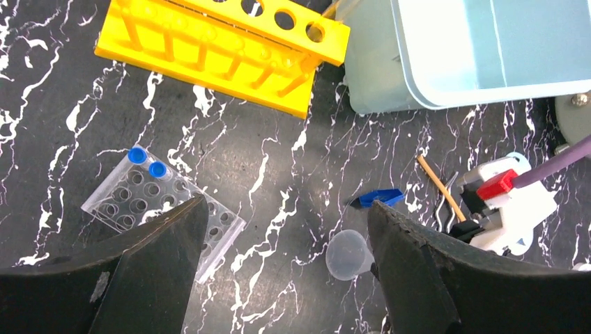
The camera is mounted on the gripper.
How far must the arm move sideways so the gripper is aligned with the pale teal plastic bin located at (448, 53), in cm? I'd say 24 centimetres to the right.
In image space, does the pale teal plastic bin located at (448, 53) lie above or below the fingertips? In the picture, the pale teal plastic bin located at (448, 53) is above the fingertips.
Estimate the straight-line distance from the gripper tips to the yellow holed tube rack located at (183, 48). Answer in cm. I estimate 25 centimetres.
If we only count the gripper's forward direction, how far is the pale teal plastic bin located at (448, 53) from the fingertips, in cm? Around 35 centimetres to go.
